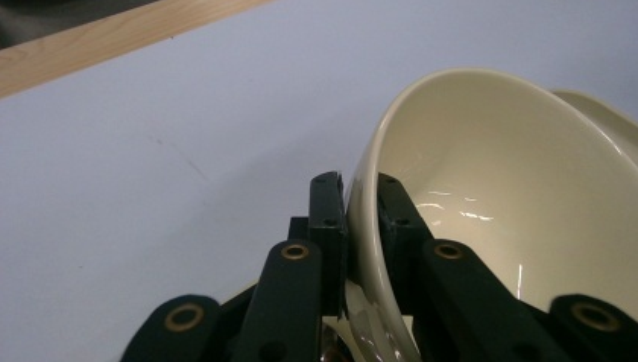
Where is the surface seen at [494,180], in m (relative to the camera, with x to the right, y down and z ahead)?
(0.073, 0.000, 0.136)

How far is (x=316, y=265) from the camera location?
0.066m

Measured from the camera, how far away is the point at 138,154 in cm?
20.2

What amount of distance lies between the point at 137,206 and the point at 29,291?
2.37 inches

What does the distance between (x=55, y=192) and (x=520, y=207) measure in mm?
239

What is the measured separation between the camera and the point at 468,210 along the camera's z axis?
5.73 inches

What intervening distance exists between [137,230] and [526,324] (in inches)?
7.12

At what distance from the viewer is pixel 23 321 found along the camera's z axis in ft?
0.493

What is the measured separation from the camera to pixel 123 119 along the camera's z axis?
0.216m

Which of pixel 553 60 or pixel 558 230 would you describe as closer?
pixel 558 230

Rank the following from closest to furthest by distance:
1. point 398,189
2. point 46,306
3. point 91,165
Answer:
point 398,189
point 46,306
point 91,165

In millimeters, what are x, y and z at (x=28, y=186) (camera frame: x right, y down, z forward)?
(-168, 3, 188)

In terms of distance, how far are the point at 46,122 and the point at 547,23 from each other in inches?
15.98

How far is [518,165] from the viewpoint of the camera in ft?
0.411

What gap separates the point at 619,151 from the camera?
9.9cm

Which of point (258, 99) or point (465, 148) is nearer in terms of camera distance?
point (465, 148)

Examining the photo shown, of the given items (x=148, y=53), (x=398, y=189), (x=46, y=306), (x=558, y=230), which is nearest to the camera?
(x=398, y=189)

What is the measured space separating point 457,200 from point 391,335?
9.2 centimetres

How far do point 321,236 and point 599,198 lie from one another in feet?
0.310

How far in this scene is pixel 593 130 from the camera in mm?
100

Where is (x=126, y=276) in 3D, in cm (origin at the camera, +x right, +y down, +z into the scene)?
(-9.6, 4.7, 16.2)

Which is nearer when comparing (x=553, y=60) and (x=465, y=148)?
(x=465, y=148)

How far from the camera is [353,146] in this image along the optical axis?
21.0 centimetres
